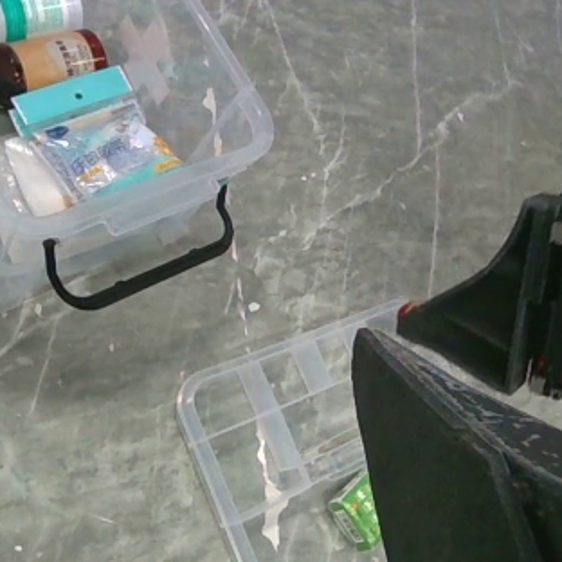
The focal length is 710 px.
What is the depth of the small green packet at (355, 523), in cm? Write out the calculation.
Physical size: about 4.1 cm
Endpoints: (347, 485), (361, 550)
Apparent size = sqrt((361 - 347)^2 + (550 - 485)^2) = 66 px
Distance from the camera = focal length * physical size / apparent size = 710 * 4.1 / 66 = 44.1 cm
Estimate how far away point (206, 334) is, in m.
0.453
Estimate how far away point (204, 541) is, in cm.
40.0
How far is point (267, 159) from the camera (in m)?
0.533
